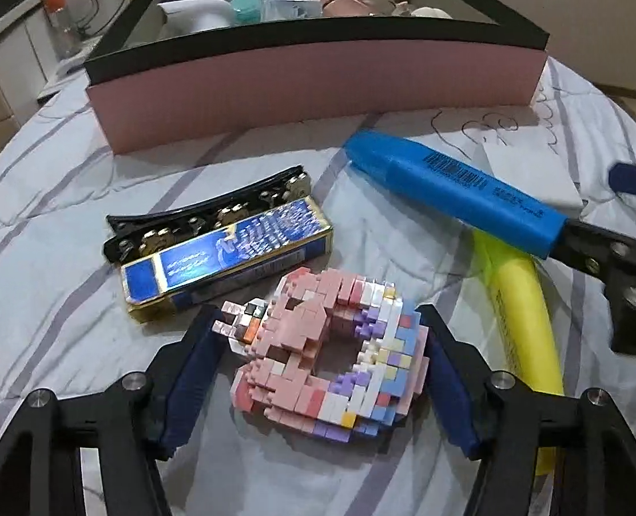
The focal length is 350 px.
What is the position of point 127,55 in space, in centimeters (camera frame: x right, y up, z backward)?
(-8.9, 9.2, -12.6)

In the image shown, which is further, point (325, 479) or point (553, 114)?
point (553, 114)

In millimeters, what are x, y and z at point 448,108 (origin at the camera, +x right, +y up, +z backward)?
(80, 89, -190)

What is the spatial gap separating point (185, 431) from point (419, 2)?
0.401 metres

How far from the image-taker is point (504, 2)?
1128mm

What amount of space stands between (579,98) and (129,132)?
0.333m

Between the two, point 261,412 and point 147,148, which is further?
point 147,148

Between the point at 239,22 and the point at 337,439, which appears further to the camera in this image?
the point at 239,22

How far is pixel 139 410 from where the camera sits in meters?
0.070

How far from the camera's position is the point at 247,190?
0.138 meters

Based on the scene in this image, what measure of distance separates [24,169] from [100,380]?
155 mm

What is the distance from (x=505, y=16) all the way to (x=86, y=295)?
1.011ft

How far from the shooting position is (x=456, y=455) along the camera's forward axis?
0.302ft

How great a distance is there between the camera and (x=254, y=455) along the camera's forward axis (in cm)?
9.3

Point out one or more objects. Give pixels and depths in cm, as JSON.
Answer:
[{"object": "pink brick donut", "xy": [332, 358], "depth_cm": 11.1}, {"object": "yellow marker", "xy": [524, 324], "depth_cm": 9.9}, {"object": "tabletop", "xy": [38, 290], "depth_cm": 11.8}]

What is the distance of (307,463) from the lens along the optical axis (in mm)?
92

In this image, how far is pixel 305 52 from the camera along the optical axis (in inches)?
5.79

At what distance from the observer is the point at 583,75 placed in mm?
1537
